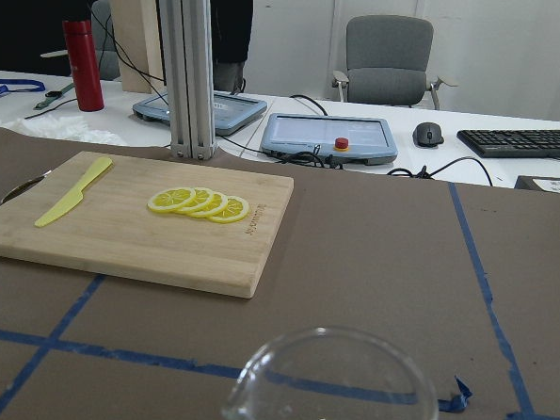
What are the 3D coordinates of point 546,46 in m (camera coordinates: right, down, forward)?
(1.396, -0.857, 2.244)

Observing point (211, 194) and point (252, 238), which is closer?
point (252, 238)

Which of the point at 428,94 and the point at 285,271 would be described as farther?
the point at 428,94

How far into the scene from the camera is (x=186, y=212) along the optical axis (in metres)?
0.519

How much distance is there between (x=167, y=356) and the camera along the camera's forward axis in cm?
37.0

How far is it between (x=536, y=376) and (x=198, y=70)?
0.533 metres

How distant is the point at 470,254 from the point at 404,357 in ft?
0.636

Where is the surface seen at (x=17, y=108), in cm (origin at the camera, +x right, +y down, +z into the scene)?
(-69.6, -26.8, 116.5)

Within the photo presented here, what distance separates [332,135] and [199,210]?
22.12 inches

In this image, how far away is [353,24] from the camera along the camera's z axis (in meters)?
2.111

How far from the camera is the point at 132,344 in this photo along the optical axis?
37.9 centimetres

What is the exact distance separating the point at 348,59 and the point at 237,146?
1414mm

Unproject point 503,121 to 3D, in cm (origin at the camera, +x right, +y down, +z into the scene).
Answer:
(62.8, -24.8, 121.2)

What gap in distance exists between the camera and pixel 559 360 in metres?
0.379

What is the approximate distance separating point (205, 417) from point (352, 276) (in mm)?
213

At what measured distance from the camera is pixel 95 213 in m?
0.521

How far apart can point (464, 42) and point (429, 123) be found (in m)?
1.521

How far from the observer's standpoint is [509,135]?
1.085 meters

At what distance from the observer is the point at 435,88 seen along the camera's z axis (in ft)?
7.151

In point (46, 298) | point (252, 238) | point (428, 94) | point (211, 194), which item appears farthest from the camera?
point (428, 94)

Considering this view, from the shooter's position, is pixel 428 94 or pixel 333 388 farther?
pixel 428 94

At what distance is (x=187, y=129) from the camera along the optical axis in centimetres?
65.8

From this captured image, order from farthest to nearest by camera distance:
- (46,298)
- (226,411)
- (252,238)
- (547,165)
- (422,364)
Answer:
1. (547,165)
2. (252,238)
3. (46,298)
4. (422,364)
5. (226,411)
